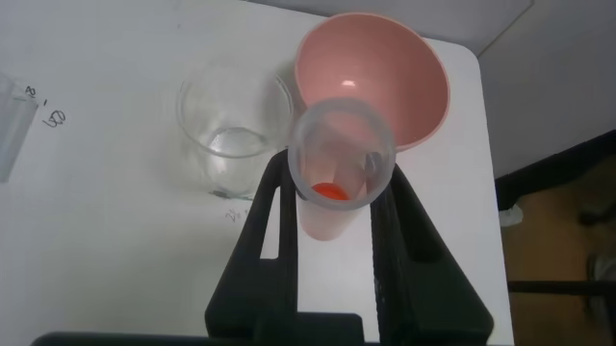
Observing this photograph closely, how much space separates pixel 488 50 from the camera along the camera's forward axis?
0.426 m

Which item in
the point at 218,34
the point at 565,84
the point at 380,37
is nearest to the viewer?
the point at 380,37

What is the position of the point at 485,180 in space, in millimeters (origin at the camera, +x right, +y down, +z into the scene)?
(207, 4, 358)

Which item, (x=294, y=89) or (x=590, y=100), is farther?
(x=590, y=100)

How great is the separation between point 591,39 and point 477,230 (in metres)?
0.302

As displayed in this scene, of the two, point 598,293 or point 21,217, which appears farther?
point 598,293

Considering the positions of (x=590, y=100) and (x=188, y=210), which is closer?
(x=188, y=210)

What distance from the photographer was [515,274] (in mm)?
971

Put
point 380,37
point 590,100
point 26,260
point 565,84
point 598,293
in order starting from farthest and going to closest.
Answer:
1. point 598,293
2. point 590,100
3. point 565,84
4. point 380,37
5. point 26,260

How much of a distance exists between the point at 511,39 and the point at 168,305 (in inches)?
19.74

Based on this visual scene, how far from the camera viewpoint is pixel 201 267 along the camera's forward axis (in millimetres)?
277

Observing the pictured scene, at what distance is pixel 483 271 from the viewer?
0.323 metres

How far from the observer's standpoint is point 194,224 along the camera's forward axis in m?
0.288

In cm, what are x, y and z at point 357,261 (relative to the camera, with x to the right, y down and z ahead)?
(5.0, 8.3, 30.3)

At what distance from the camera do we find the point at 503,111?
0.563 m

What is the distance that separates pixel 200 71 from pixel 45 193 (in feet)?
0.616

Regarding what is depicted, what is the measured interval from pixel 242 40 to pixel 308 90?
11.1 centimetres

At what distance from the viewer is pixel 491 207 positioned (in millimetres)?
348

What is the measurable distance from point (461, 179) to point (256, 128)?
0.236m

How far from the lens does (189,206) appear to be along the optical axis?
29.2 cm

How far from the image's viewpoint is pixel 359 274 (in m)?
0.300

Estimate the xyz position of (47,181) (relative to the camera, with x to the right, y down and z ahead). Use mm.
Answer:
(-232, 4, 278)

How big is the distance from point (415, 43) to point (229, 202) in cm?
24.3
